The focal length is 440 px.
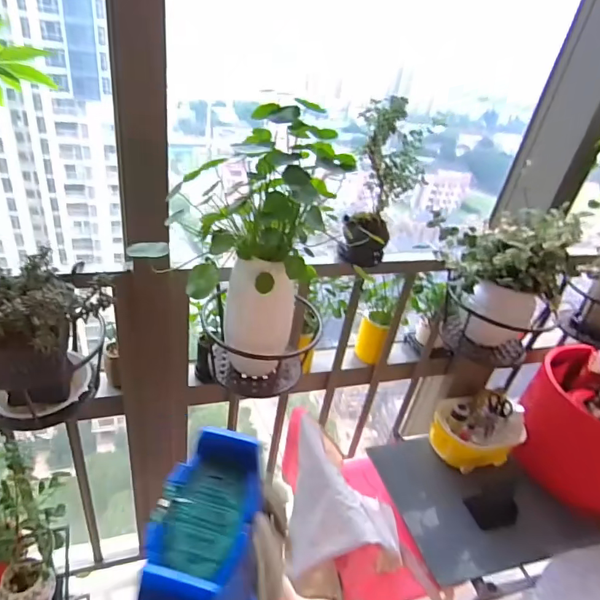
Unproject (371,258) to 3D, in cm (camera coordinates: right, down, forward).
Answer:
(14.6, -8.5, 95.1)

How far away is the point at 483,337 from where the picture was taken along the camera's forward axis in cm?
109.2

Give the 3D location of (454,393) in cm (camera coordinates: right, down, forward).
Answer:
(44.9, 28.1, 133.1)

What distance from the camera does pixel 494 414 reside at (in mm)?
1176

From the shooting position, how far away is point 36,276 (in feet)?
1.93

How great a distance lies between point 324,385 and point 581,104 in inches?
32.70

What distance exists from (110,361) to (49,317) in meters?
0.41

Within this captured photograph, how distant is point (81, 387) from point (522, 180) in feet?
3.43

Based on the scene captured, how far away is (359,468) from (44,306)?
39.51 inches

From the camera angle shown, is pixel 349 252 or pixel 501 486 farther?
pixel 501 486

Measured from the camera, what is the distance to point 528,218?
0.93m

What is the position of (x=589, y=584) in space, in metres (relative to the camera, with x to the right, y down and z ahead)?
(0.622, 0.620, 0.992)

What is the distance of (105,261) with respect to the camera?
2.559ft

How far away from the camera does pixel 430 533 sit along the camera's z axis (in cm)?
182.9

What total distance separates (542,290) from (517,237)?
10.9 cm

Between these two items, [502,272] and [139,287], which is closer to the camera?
[139,287]

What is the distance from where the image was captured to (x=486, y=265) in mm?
903

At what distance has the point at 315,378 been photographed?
3.768ft

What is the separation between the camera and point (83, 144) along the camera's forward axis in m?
0.76

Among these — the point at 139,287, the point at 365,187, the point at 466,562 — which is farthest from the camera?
the point at 466,562

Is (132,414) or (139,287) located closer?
(139,287)

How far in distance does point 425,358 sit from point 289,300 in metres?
0.64

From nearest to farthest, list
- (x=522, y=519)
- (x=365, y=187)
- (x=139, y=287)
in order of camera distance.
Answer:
(x=139, y=287) → (x=365, y=187) → (x=522, y=519)
